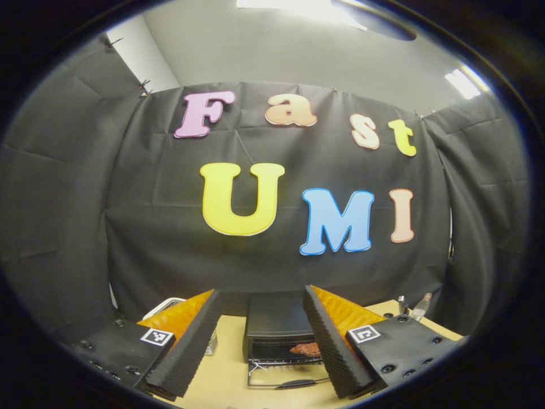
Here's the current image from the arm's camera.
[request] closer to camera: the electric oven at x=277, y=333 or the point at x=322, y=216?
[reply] the electric oven at x=277, y=333
